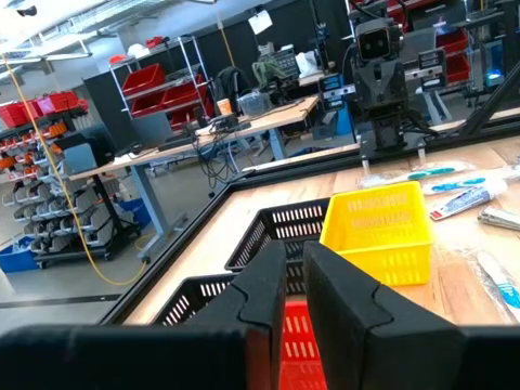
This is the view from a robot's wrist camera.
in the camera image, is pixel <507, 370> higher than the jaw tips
No.
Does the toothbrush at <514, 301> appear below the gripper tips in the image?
Yes.
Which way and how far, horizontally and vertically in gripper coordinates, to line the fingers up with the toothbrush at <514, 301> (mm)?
It's 202 millimetres right and 127 millimetres down in the gripper's frame.
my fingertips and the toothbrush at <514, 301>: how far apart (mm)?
I estimate 282 millimetres.
